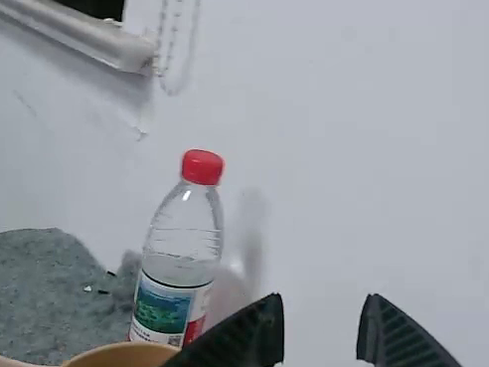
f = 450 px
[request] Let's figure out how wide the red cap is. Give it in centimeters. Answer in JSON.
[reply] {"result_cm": 2.9}
